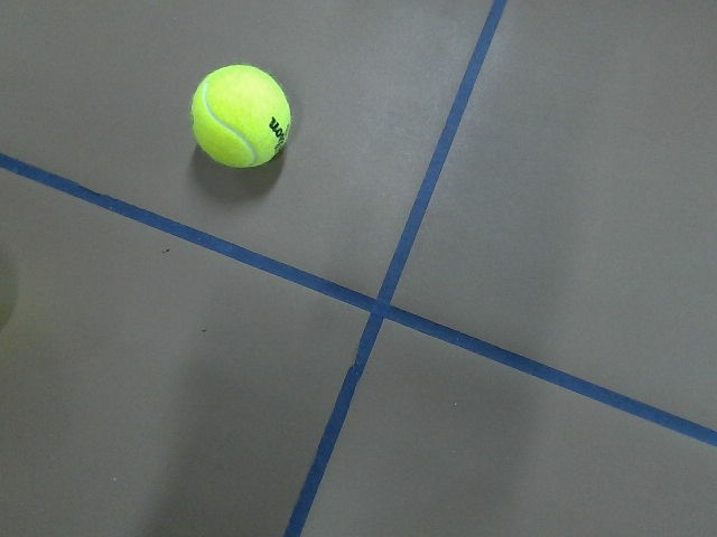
- Say how far pixel column 348, row 207 is from pixel column 699, row 263. In cm, please.
- approx 26.1 cm
- Where along the depth axis is pixel column 397, row 333, counting from the camera in cm?
- Its depth is about 36.4 cm.
- Let me know the depth of pixel column 569, row 112. In cm, please.
- 39.9 cm from the camera.
